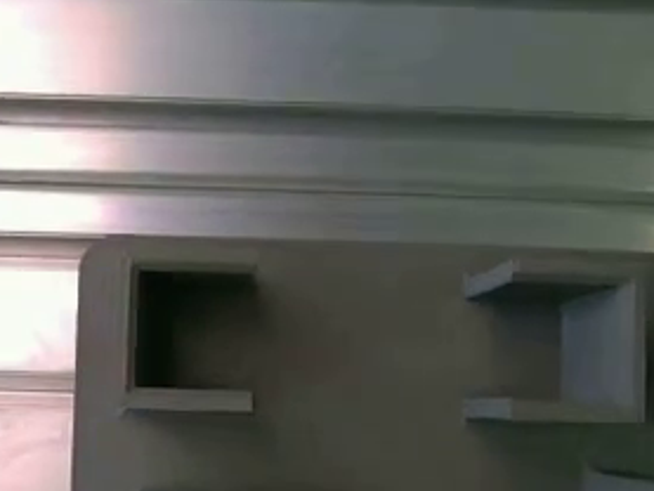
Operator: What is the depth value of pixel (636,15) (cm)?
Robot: Roughly 29.7cm from the viewpoint.
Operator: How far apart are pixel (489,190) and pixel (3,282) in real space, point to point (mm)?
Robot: Estimated: 143mm.
